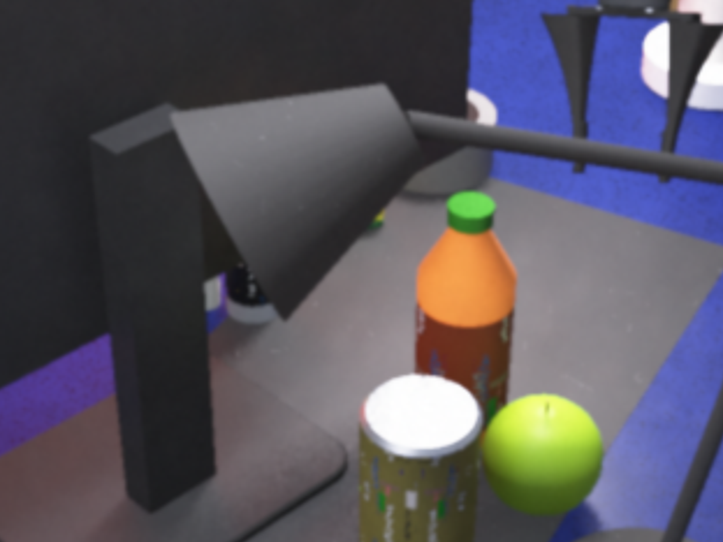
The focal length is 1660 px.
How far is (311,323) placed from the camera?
125.0 centimetres

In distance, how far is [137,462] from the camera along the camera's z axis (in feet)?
3.44

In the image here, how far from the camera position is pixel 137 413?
1021 millimetres

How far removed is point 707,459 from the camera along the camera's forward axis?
0.94m

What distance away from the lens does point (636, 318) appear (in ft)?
4.12

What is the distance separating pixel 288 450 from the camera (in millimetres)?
1118

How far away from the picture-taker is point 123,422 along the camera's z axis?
1.04 meters

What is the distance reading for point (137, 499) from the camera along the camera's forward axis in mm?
1071

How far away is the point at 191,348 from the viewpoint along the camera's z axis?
3.363 feet
